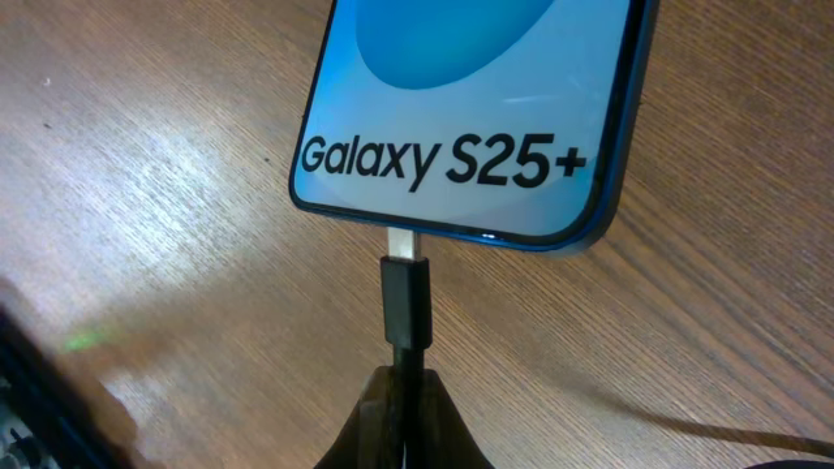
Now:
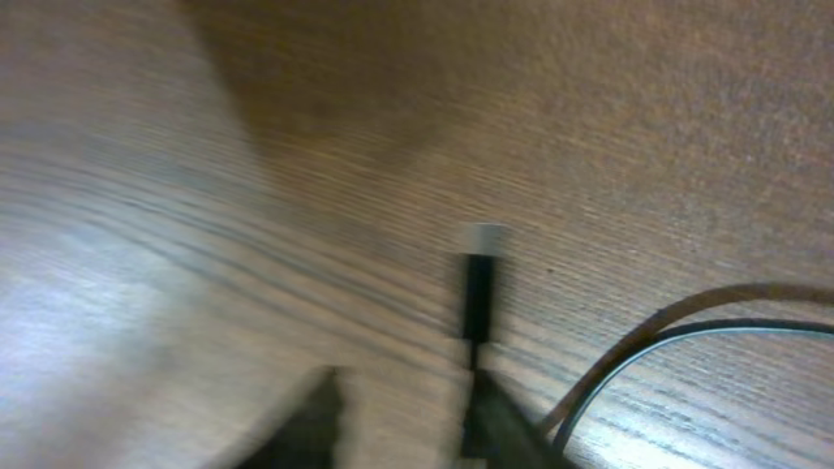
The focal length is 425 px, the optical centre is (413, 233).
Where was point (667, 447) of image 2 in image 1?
out of view
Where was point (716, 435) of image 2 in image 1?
out of view
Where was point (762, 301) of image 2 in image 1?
out of view
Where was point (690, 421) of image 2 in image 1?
out of view
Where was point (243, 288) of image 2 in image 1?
hidden
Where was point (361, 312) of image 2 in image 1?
[691, 301]
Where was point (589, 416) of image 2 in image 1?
out of view
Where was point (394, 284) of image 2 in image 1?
[741, 288]
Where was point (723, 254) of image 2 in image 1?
out of view
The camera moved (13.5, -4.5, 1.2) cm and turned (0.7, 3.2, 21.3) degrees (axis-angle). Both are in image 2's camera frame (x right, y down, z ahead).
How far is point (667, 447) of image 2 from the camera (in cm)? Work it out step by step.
Match in image 1: out of view, so can't triangulate
Depth ≈ 15.9 cm
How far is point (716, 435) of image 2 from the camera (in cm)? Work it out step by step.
Match in image 1: out of view, so can't triangulate
Depth ≈ 15.4 cm
